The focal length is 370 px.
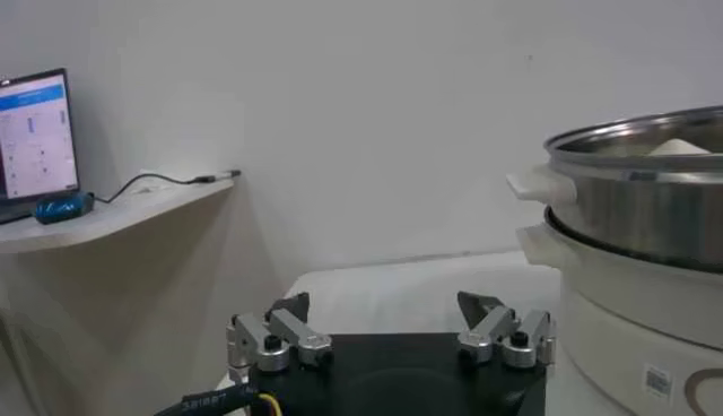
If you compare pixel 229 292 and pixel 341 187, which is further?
pixel 229 292

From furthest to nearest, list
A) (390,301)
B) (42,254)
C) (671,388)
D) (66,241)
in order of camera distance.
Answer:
(42,254)
(390,301)
(66,241)
(671,388)

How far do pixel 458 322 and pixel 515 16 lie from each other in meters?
0.474

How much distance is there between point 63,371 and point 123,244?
503 mm

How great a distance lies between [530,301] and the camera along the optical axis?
51.7cm

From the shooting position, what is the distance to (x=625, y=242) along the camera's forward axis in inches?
10.34

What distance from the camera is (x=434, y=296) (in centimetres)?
57.9

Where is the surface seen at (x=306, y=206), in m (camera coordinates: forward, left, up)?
(0.753, 0.115, 0.007)

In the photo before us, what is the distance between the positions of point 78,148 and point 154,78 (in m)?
0.262

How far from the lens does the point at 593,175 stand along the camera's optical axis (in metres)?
0.273

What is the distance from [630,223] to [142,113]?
2.781 feet

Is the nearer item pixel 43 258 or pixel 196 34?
pixel 196 34

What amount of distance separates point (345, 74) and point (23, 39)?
693 millimetres

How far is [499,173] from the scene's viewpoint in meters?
0.661

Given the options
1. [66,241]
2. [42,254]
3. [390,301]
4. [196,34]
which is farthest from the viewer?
[42,254]

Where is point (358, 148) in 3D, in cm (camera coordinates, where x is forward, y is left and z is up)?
(69.7, 0.9, 11.4)

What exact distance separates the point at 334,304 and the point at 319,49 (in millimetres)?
443

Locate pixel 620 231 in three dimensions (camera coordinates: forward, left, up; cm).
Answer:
(26.4, -18.4, -1.5)

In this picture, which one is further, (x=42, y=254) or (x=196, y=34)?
(x=42, y=254)

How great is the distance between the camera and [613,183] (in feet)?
0.847

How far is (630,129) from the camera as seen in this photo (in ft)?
1.371

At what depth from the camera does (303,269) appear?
79.8 centimetres

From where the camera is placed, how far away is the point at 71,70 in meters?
0.768
